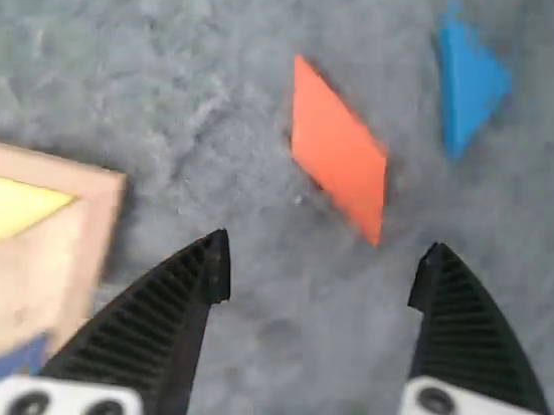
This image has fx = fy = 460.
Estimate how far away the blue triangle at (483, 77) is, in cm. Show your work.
Actual size ≈ 2.8 cm
Endpoints: (441, 80), (510, 76)
Size in pixels = √((510 − 441)² + (80 − 76)²) = 69 px
Distance = focal length × actual size ÷ size in pixels = 460 × 2.8 ÷ 69 = 18.7 cm
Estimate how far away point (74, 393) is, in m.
0.07
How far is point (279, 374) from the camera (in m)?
0.19
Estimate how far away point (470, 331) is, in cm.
9.0
